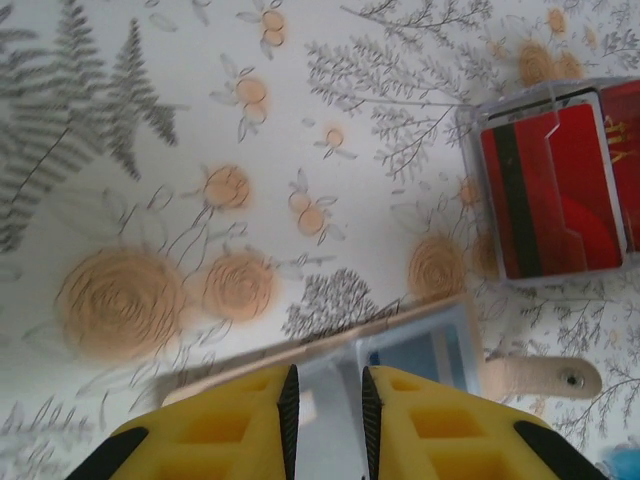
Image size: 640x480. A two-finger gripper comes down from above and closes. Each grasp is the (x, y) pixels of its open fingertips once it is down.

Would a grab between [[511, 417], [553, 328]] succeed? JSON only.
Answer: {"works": true}

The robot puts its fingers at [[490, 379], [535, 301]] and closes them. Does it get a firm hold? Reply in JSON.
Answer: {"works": false, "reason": "misses"}

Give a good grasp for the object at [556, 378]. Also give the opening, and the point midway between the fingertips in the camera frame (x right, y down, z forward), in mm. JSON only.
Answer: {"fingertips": [[530, 322], [542, 422]], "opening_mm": 54, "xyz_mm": [117, 72, 212]}

